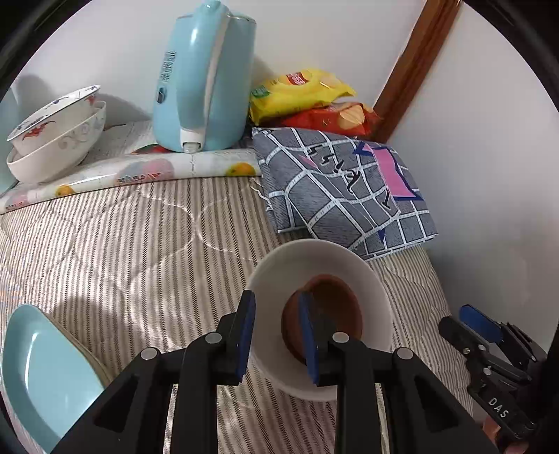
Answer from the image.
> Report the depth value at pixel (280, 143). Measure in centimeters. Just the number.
22
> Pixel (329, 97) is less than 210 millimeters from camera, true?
No.
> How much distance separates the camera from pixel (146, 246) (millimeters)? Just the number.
189
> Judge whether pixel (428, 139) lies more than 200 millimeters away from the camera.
Yes.
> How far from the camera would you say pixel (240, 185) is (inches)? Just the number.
10
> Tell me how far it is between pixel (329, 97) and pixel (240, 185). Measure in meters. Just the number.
0.21
